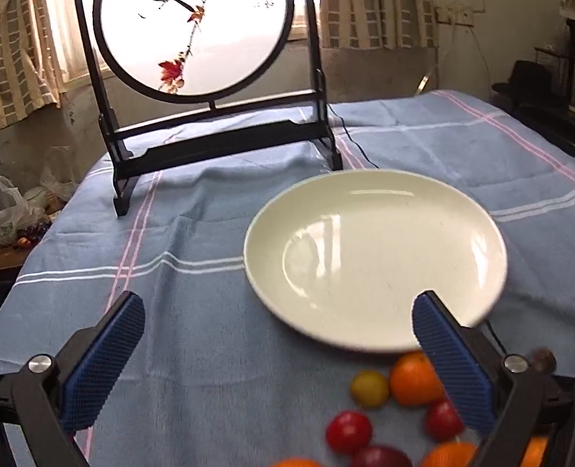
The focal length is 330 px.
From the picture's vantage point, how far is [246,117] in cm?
69.9

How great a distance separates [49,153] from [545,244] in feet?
4.95

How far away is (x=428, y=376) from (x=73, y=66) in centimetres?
143.2

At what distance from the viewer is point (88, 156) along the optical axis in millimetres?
1132

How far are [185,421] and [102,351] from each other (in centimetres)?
16.5

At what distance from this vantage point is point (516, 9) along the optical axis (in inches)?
37.09

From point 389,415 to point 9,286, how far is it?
120.5 centimetres

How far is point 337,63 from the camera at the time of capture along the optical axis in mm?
1091

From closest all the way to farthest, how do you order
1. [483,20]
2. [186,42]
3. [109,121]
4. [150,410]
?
[150,410] < [186,42] < [109,121] < [483,20]

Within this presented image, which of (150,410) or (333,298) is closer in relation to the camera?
(150,410)

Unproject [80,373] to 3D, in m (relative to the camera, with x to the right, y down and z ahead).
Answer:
(-0.052, 0.037, 0.066)

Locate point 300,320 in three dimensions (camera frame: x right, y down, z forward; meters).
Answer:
(0.010, 0.067, 0.248)

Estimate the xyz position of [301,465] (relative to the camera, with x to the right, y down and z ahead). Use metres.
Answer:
(0.009, 0.133, 0.154)

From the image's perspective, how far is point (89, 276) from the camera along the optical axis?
33.6 cm

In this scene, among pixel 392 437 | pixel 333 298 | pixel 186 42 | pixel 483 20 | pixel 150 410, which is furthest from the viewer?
pixel 483 20

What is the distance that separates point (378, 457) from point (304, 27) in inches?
47.39

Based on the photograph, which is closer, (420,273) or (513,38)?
(420,273)

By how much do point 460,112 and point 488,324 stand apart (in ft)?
1.87

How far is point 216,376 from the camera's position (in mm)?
238

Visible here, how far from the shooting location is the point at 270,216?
0.36 meters

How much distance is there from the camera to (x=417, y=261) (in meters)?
0.31

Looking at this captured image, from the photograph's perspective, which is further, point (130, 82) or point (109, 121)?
point (109, 121)

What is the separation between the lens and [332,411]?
8.16 inches
